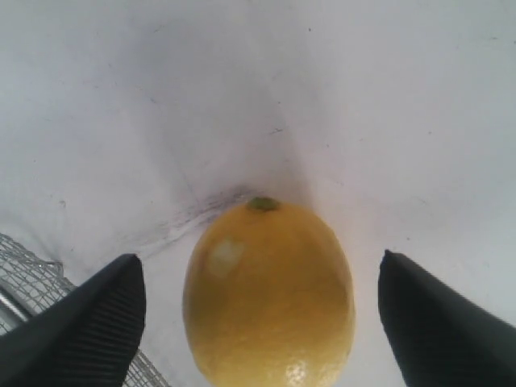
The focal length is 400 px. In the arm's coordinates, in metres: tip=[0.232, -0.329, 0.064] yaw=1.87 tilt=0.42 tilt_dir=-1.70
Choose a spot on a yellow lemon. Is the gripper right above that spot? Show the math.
Yellow lemon: pixel (269, 305)
Going straight down, the gripper lands at: (262, 281)
Gap right in the image ≈ 0.008 m
Gap up in the image ≈ 0.001 m
Image right, in the arm's axes = (cos(yaw), sin(yaw)) = (cos(1.87), sin(1.87)) = (-0.295, 0.956)
Image up, in the arm's axes = (-sin(yaw), cos(yaw)) = (-0.956, -0.295)
Move = gap right × image right + gap up × image up = 0.008 × (-0.295, 0.956) + 0.001 × (-0.956, -0.295) = (-0.003, 0.007) m
Target = tip + move = (0.232, -0.329) + (-0.003, 0.007) = (0.229, -0.322) m
Distance to move = √((-0.003)² + 0.007²) = 0.008 m
Lined up (within 0.02 m)? 0.008 < 0.02, so yes
